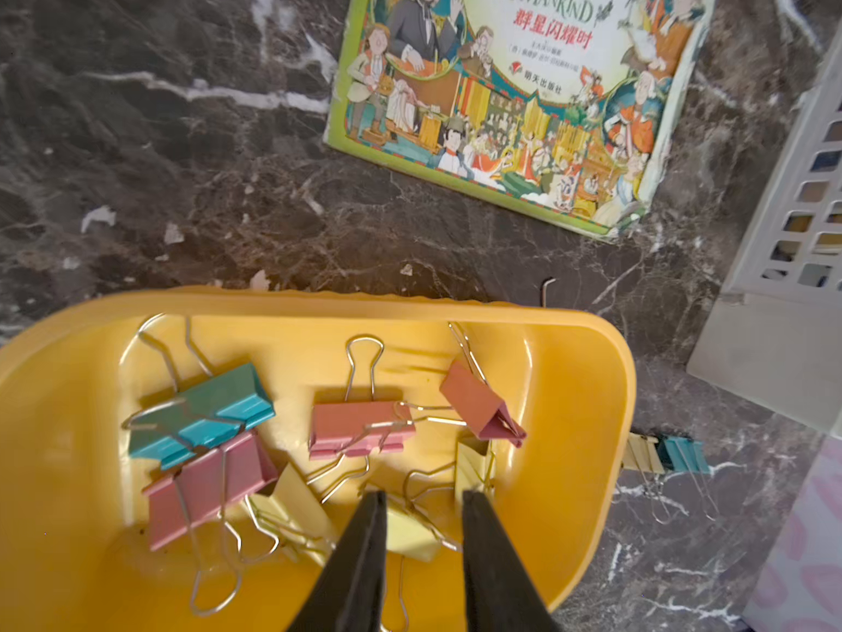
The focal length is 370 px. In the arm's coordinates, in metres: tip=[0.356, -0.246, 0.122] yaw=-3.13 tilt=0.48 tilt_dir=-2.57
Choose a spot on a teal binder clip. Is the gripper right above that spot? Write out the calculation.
Teal binder clip: pixel (220, 408)
Spot straight below the gripper: (343, 366)
Gap right in the picture ≈ -0.055 m
Gap up in the picture ≈ -0.003 m
Picture right, in the arm's axes = (cos(yaw), sin(yaw)) = (cos(-3.13), sin(-3.13)) = (-1.000, -0.012)
Picture up, in the arm's axes = (-sin(yaw), cos(yaw)) = (0.012, -1.000)
Move = gap right × picture right + gap up × picture up = -0.055 × (-1.000, -0.012) + (-0.003) × (0.012, -1.000) = (0.055, 0.004) m
New position = tip + move = (0.356, -0.246) + (0.055, 0.004) = (0.411, -0.242) m
Length of the move = √(0.055² + 0.004²) = 0.055 m
Lined up (within 0.02 m)? 0.055 ≥ 0.02, so no
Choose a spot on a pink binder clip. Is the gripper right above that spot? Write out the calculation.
Pink binder clip: pixel (355, 428)
Spot straight below the gripper: (343, 366)
Gap right in the picture ≈ 0.001 m
Gap up in the picture ≈ -0.025 m
Picture right, in the arm's axes = (cos(yaw), sin(yaw)) = (cos(-3.13), sin(-3.13)) = (-1.000, -0.012)
Picture up, in the arm's axes = (-sin(yaw), cos(yaw)) = (0.012, -1.000)
Move = gap right × picture right + gap up × picture up = 0.001 × (-1.000, -0.012) + (-0.025) × (0.012, -1.000) = (-0.001, 0.025) m
New position = tip + move = (0.356, -0.246) + (-0.001, 0.025) = (0.355, -0.221) m
Length of the move = √((-0.001)² + 0.025²) = 0.025 m
Lined up (within 0.02 m)? 0.025 ≥ 0.02, so no
